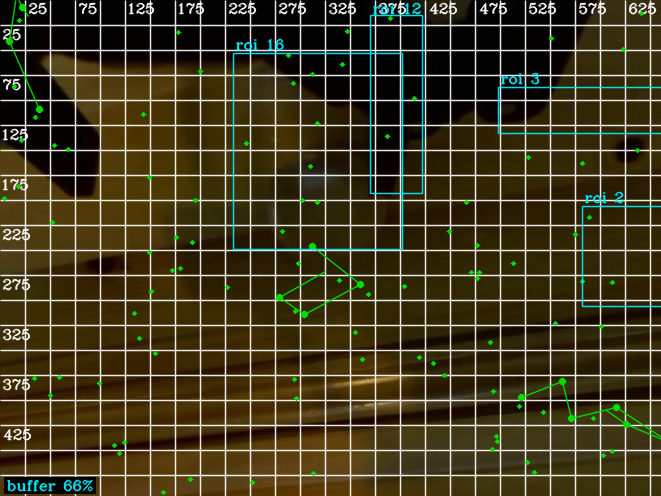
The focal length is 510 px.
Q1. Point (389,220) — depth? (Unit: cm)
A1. Roughly 20.0 centimeters

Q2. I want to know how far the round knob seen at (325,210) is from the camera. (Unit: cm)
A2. Roughly 18.3 centimeters

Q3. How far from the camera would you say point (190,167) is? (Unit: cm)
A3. Roughly 19.8 centimeters

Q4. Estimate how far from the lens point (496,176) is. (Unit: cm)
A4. Roughly 18.8 centimeters

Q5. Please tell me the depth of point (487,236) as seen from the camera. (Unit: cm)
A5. Roughly 19.9 centimeters

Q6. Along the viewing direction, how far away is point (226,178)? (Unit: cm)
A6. Roughly 19.8 centimeters

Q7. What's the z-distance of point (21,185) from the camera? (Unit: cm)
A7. Roughly 21.1 centimeters

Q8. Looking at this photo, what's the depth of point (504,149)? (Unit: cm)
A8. Roughly 18.3 centimeters

